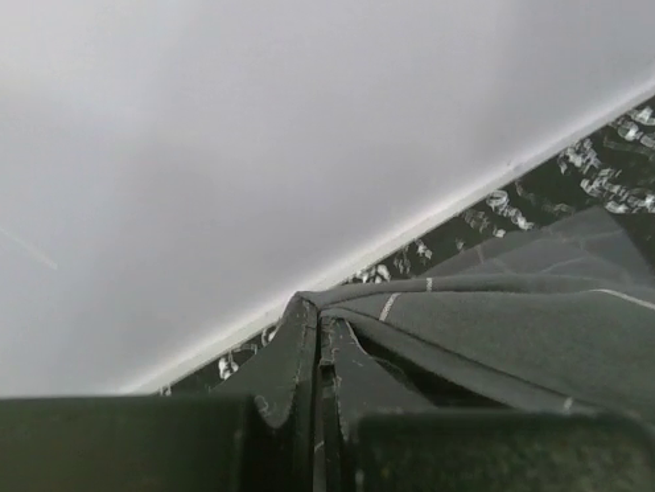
Input: Depth of pixel (556,23) from the viewer (m)? Digits only.
Output: 0.670
Input: Depth of pixel (495,225) from the viewer (m)? Digits only.
Output: 0.714
Input: Depth of pixel (531,176) from the viewer (m)? Digits only.
Output: 0.753
Input: Depth of pixel (556,204) from the viewer (m)? Digits only.
Output: 0.703
Input: Depth of pixel (200,8) from the viewer (m)? Digits only.
Output: 0.496
Input: Depth of pixel (205,20) from the viewer (m)? Digits only.
Output: 0.504
Input: Distance of pixel (262,21) from the lens (m)? Digits only.
Output: 0.525
Input: How far is pixel (556,23) located from pixel (200,8) (m)? Digits only.
Output: 0.461
